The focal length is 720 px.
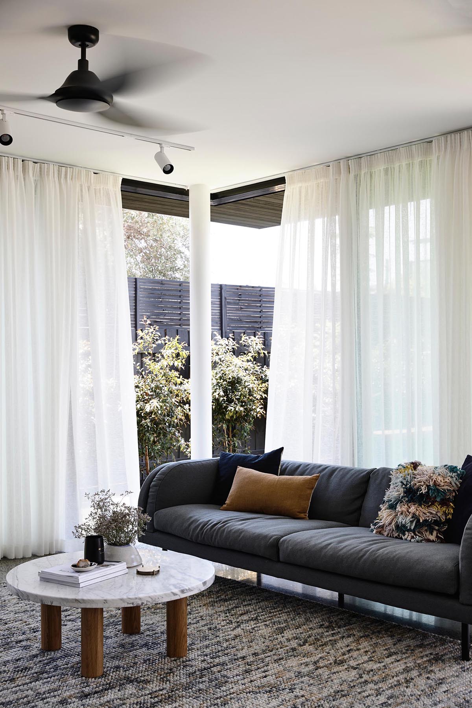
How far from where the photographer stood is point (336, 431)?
5.20m

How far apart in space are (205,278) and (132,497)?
73.6 inches

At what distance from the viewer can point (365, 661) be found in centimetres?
306

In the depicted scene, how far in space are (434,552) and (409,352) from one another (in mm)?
1834

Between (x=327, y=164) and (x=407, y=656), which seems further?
(x=327, y=164)

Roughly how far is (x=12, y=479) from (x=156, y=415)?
68.9 inches

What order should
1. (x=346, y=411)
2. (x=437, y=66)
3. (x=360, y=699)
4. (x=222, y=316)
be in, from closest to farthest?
(x=360, y=699) → (x=437, y=66) → (x=346, y=411) → (x=222, y=316)

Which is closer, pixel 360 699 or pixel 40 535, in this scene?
pixel 360 699

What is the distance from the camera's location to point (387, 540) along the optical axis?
3580 mm

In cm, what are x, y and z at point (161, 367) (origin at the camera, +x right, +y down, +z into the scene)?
(-70, 13, 670)

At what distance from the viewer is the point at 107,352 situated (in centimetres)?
549

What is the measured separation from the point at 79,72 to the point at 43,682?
2.67m

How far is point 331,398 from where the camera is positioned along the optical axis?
5246 millimetres

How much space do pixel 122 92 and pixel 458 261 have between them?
7.52 ft

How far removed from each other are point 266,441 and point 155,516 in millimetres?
1352

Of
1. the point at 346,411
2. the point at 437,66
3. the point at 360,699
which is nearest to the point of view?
the point at 360,699

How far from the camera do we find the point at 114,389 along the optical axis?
5.49 m

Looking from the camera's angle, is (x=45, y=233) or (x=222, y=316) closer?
(x=45, y=233)

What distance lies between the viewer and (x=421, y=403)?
15.6ft

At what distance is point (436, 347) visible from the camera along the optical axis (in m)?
4.70

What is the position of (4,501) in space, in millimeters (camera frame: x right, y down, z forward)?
(-1610, 1023, 4984)

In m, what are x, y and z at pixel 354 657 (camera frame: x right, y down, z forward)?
(0.51, 1.31, 3.11)

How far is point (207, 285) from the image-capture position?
19.7ft
